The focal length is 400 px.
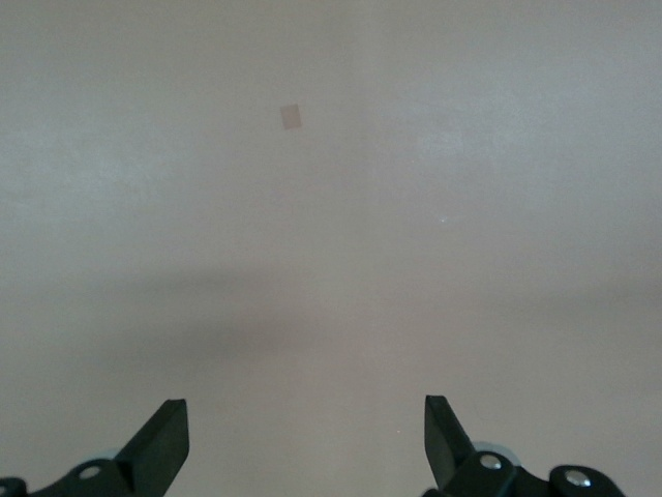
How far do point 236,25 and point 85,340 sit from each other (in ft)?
1.58

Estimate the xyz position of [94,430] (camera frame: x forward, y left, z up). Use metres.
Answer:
(0.591, 0.357, -0.264)

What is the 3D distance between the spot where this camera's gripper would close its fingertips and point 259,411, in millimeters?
466

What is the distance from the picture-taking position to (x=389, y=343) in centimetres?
57.0

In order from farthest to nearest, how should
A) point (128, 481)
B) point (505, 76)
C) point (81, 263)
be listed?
point (81, 263) > point (505, 76) > point (128, 481)

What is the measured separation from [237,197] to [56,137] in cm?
25.4

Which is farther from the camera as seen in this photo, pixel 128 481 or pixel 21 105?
pixel 21 105

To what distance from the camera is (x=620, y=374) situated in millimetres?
571

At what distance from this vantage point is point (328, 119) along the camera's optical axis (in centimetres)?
52.7

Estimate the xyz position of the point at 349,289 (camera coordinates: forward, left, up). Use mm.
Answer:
(561, -21, -51)

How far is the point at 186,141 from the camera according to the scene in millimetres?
533

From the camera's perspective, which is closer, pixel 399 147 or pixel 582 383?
pixel 399 147

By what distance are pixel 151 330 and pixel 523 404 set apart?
1.799ft

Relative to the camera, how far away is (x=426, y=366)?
0.57 metres

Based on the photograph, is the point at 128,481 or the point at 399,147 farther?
the point at 399,147

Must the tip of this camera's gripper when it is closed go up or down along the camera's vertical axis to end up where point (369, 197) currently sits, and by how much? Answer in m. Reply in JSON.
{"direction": "up", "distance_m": 0.137}

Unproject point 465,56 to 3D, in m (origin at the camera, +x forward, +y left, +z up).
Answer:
(0.513, -0.170, 0.253)

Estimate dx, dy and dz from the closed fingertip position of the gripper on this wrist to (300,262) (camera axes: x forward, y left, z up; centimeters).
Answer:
(39.2, 3.6, 4.9)

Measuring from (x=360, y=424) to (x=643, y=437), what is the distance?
0.42 metres

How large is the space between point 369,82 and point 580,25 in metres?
0.28

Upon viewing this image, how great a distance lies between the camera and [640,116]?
1.710 feet

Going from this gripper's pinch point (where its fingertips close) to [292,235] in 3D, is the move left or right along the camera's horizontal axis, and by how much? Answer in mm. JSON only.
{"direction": "left", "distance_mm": 47}

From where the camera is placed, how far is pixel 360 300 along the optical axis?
1.847 feet

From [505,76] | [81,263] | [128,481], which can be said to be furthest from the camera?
[81,263]

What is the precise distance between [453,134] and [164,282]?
44.3 cm

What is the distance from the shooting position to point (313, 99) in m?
0.52

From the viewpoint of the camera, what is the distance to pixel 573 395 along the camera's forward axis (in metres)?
0.58
